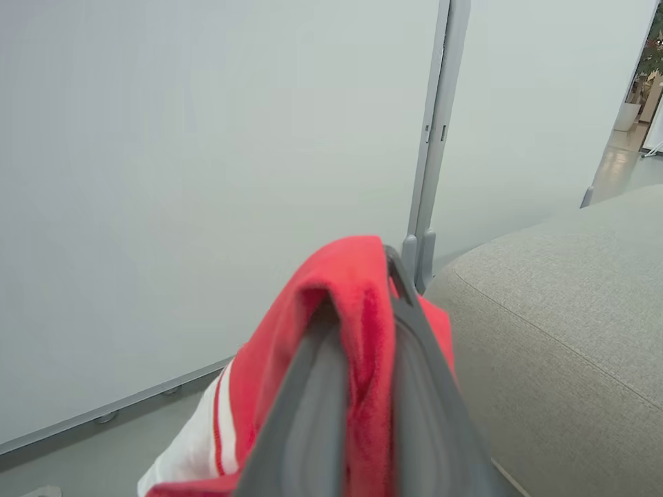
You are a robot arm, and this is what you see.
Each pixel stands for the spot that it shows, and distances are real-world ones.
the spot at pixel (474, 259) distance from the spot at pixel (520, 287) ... 9.3 cm
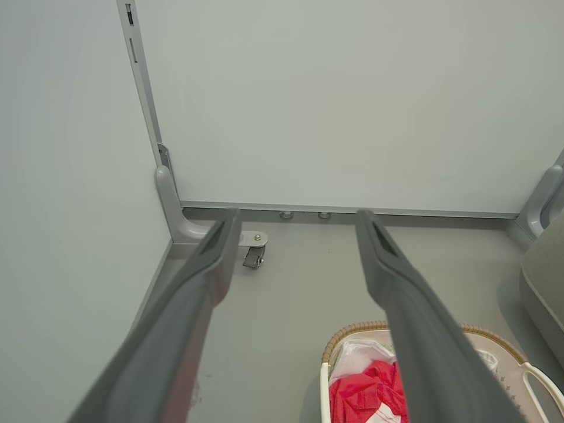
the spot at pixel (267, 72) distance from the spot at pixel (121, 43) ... 24.9 cm
